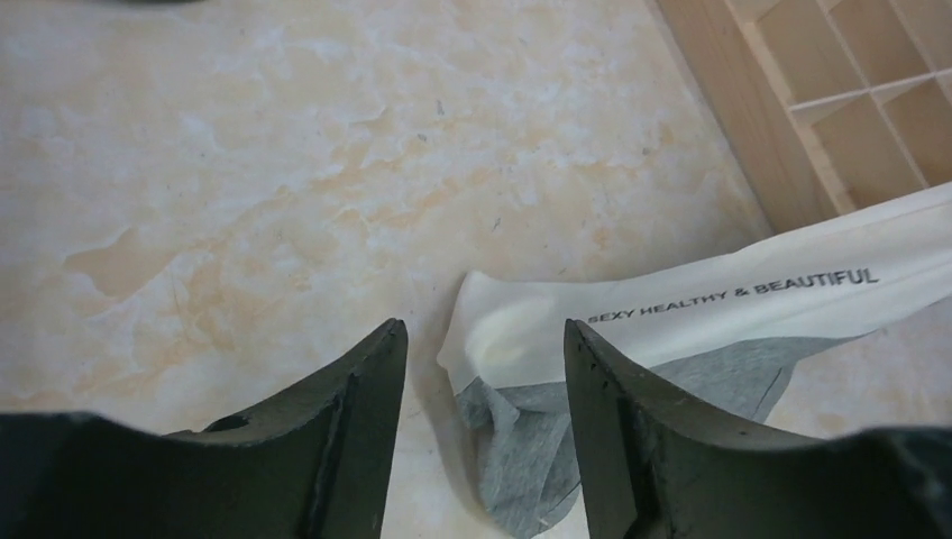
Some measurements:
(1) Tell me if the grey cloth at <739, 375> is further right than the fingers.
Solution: Yes.
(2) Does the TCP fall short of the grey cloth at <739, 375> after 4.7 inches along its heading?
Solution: No.
